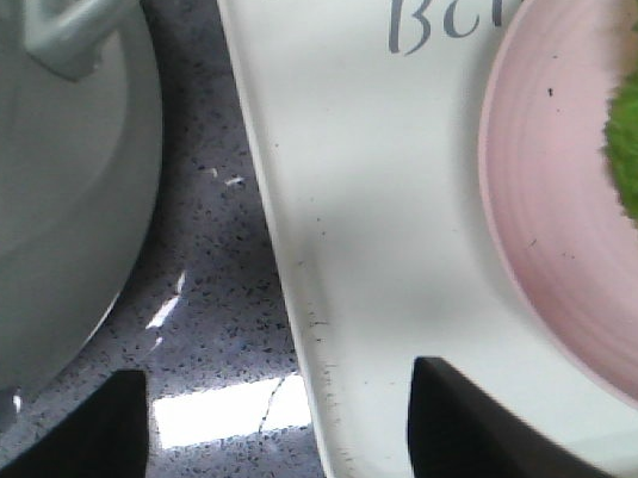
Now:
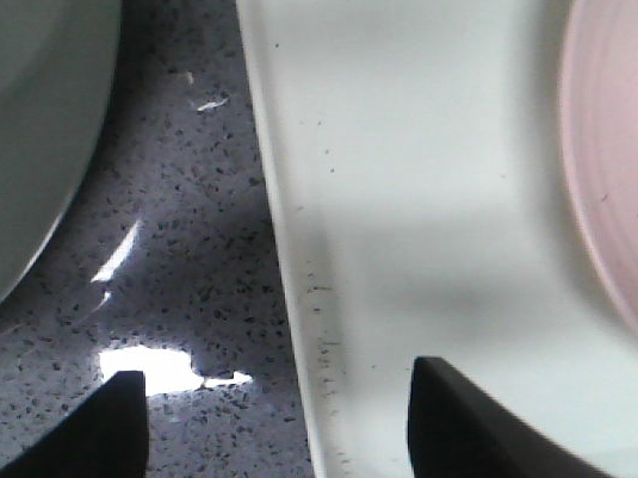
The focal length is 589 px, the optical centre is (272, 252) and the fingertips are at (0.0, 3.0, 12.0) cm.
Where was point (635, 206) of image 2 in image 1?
[559, 248]
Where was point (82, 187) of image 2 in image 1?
[140, 256]
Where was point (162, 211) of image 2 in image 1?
[198, 270]
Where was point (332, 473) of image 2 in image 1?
[337, 469]
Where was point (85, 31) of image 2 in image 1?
[139, 146]
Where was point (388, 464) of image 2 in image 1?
[383, 461]
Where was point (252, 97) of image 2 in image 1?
[258, 181]
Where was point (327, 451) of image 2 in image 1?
[332, 451]
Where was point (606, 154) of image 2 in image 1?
[531, 209]
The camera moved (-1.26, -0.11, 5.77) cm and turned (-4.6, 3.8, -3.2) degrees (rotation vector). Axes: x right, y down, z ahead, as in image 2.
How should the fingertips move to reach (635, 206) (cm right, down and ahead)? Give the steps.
Match in image 1: (559, 248)
Lens distortion: small
Corrected for the turn = (559, 248) rotated by (4.6, -3.8, 3.2) degrees = (514, 216)
Parallax in x = 514 - 635 = -121 px
Pixels from centre = 514 - 272 = 242 px
Depth = (focal length * move right - pixels from centre * move ahead) / parallax = (589 * (-1.26) - 242 * 5.77) / (-121) = (-742.14 - 1396.34) / (-121) = -2138.48 / (-121) = 17.7 cm
Right of the camera = (x - centre x) * depth / focal length = (635 - 272) * 17.7 / 589 = 10.9 cm
Down from the camera = (y - centre y) * depth / focal length = (206 - 252) * 17.7 / 589 = -1.4 cm
Offset = (right, down, depth) - fingertips = (10.9, -1.4, 17.7) - (0.0, 3.0, 12.0) = (10.9, -4.4, 5.7) cm
Between the fingers? no
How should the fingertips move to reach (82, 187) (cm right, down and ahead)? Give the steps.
Match in image 1: (140, 256)
Lens distortion: small, but the parallax is too slight for a reliable depth
Depth by eye: about 18.1 cm
Right of the camera = (x - centre x) * depth / focal length = (82 - 272) * 18.1 / 589 = -5.8 cm
Down from the camera = (y - centre y) * depth / focal length = (187 - 252) * 18.1 / 589 = -2.0 cm
Offset = (right, down, depth) - fingertips = (-5.8, -2.0, 18.1) - (0.0, 3.0, 12.0) = (-5.8, -5.0, 6.1) cm
Between the fingers? no
